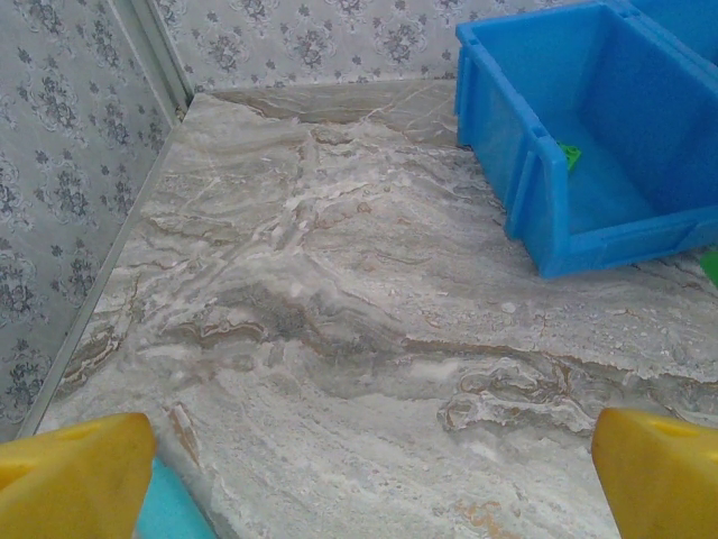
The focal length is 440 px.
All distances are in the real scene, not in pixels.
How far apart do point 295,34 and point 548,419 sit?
518mm

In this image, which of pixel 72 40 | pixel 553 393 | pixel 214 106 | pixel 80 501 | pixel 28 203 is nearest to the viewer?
pixel 80 501

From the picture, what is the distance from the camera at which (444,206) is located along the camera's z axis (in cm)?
42.5

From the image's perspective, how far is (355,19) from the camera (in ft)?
1.752

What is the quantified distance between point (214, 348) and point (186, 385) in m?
0.035

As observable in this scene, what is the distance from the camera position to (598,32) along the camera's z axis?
416 mm

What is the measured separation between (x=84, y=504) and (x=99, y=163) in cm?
49.9

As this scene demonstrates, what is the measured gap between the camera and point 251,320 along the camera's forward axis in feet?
1.200

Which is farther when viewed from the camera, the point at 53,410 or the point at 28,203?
the point at 28,203

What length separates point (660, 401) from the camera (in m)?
0.299

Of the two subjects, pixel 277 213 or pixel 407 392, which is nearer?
pixel 407 392

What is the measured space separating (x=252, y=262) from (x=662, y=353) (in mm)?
338

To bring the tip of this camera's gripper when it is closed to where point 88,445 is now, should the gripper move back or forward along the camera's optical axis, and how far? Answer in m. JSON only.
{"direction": "back", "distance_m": 0.018}

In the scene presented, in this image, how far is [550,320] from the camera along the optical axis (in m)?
0.343

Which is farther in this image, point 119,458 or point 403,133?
point 403,133

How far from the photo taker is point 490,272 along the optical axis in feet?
1.229

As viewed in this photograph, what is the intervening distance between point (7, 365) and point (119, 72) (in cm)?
34.5

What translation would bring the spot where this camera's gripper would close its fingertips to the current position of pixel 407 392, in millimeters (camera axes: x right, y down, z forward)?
(30, 53, 226)

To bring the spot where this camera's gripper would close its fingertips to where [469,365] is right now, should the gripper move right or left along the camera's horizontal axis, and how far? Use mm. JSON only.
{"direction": "right", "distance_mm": 77}

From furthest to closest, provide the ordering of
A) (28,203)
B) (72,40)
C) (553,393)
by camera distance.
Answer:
(72,40) → (28,203) → (553,393)

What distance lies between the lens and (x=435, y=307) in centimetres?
35.9

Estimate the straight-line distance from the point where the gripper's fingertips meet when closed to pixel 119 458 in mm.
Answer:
49

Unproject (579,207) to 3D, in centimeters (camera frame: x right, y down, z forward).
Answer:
(19.8, -5.8, 40.4)

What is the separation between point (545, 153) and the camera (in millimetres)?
293

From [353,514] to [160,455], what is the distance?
142 millimetres

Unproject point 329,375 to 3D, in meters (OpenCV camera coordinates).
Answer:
(-0.027, 0.079, 0.332)

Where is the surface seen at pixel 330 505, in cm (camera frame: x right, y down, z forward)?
(-2.2, 15.0, 27.8)
